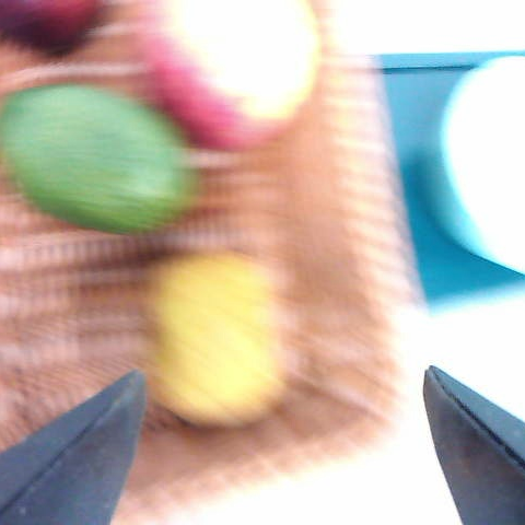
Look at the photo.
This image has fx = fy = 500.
- the wicker basket at (38, 322) forward distance from tips along the gripper's pointing direction (inches): 3.9
- sideways offset of the dull yellow-brown oval fruit at (216, 366) from fingertips (inches; count right as positive): -1.1
- forward gap from the gripper tips along the gripper's pointing direction to the dull yellow-brown oval fruit at (216, 366) (inches): 2.6
